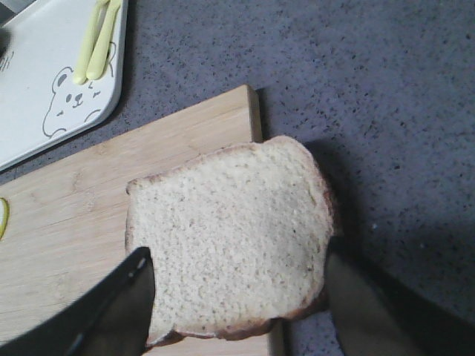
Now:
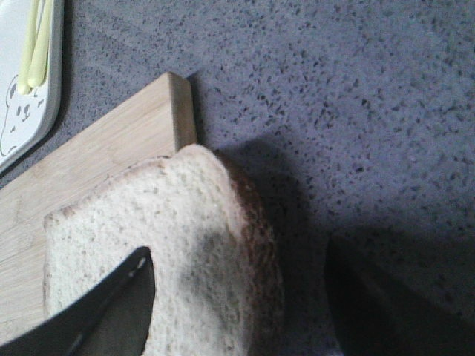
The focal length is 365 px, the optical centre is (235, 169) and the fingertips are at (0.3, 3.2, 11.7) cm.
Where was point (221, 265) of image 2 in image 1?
[304, 216]
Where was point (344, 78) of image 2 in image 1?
[387, 106]
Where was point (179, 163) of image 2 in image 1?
[270, 147]
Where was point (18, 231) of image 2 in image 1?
[75, 198]
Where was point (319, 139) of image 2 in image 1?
[367, 145]
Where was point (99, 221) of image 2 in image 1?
[189, 186]
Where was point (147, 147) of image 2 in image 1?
[224, 137]
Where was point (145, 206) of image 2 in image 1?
[236, 176]
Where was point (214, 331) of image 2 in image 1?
[298, 258]
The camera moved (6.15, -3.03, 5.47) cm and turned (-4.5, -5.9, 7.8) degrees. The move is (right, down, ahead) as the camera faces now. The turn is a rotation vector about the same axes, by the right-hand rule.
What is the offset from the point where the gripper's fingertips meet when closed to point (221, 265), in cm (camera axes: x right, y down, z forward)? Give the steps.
In image 1: (304, 216)
Lens distortion: small
Corrected for the turn = (304, 216) rotated by (4.5, 5.9, -7.8) degrees = (347, 175)
Parallax in x = 347 − 221 = 126 px
Pixels from centre = 347 − 235 = 112 px
Depth = (focal length × move right − pixels from centre × move ahead) ÷ parallax = (365 × 6.15 − 112 × 5.47) ÷ 126 = (2244.75 − 612.64) ÷ 126 = 1632.11 ÷ 126 = 13.0 cm
Right of the camera = (x − centre x) × depth ÷ focal length = (221 − 235) × 13.0 ÷ 365 = -0.5 cm
Down from the camera = (y − centre y) × depth ÷ focal length = (265 − 169) × 13.0 ÷ 365 = 3.4 cm
Offset = (right, down, depth) − fingertips = (-0.5, 3.4, 13.0) − (0.3, 3.2, 11.7) = (-0.8, 0.2, 1.3) cm
Is that point where the fingertips would close? maybe
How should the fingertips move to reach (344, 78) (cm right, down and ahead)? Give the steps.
In image 1: (387, 106)
Lens distortion: small
Corrected for the turn = (387, 106) rotated by (4.5, 5.9, -7.8) degrees = (424, 48)
Parallax in x = 424 − 344 = 80 px
Pixels from centre = 424 − 235 = 189 px
Depth = (focal length × move right − pixels from centre × move ahead) ÷ parallax = (365 × 6.15 − 189 × 5.47) ÷ 80 = (2244.75 − 1033.83) ÷ 80 = 1210.92 ÷ 80 = 15.1 cm
Right of the camera = (x − centre x) × depth ÷ focal length = (344 − 235) × 15.1 ÷ 365 = 4.5 cm
Down from the camera = (y − centre y) × depth ÷ focal length = (78 − 169) × 15.1 ÷ 365 = -3.8 cm
Offset = (right, down, depth) − fingertips = (4.5, -3.8, 15.1) − (0.3, 3.2, 11.7) = (4.2, -7.0, 3.4) cm
Is that point where the fingertips would close? no
